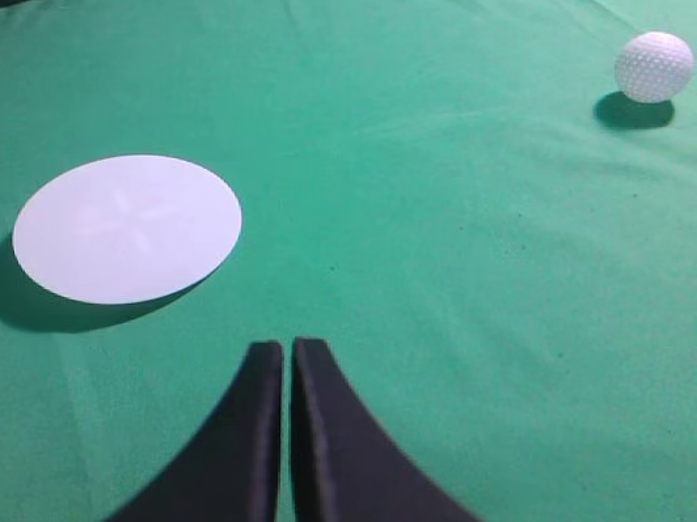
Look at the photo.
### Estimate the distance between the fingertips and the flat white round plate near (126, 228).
9.3 inches.

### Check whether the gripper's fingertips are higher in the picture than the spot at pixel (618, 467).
Yes.

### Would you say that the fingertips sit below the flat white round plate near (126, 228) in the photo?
Yes.

